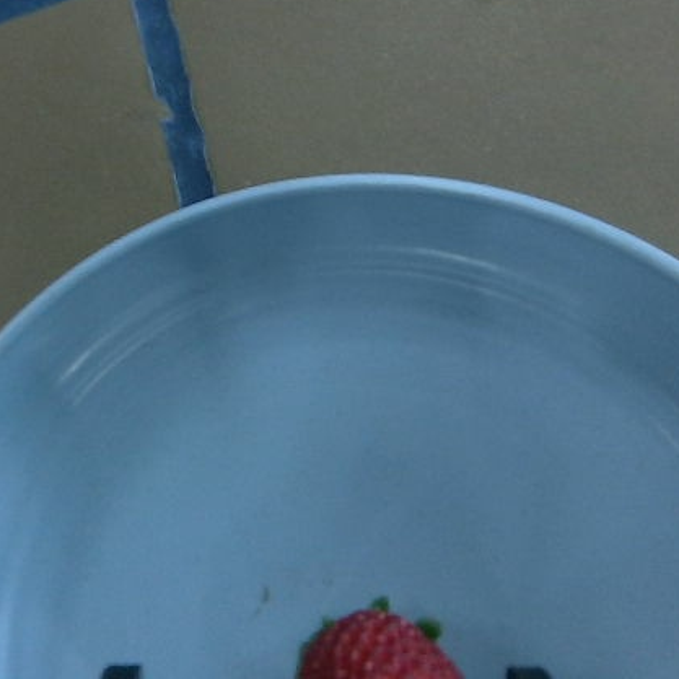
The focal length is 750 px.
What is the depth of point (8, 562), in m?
0.167
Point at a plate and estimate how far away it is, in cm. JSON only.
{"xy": [319, 394], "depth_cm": 16.3}
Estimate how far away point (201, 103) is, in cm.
18.6
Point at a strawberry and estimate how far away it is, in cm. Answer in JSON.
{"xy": [372, 645], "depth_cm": 14.6}
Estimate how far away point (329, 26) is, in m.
0.184
